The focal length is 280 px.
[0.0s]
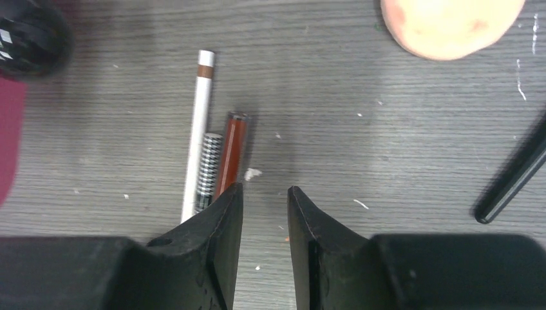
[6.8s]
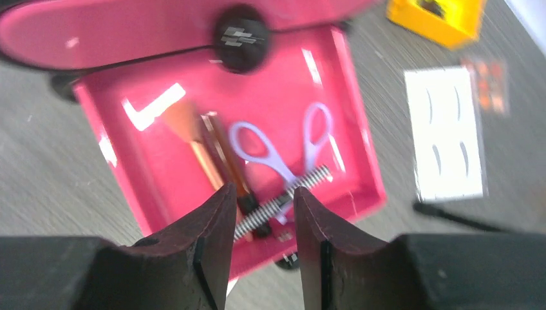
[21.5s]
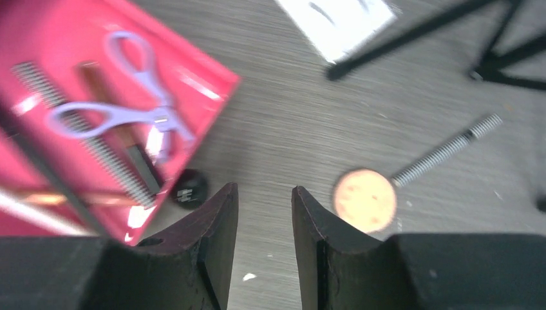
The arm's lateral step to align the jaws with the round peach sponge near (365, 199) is 0.094 metres right.
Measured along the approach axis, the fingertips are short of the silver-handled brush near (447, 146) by 0.107 metres.
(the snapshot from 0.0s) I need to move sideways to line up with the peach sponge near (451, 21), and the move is 0.084 metres right.
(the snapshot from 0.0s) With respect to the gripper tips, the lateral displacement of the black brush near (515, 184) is 0.132 metres right.
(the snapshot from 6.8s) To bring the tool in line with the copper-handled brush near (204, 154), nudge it left.
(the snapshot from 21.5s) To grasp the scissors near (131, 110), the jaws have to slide left.
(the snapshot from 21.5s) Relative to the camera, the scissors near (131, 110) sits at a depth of 0.194 metres.
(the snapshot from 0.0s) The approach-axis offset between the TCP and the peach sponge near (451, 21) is 0.043 metres.
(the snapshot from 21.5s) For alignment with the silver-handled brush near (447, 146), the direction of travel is right.
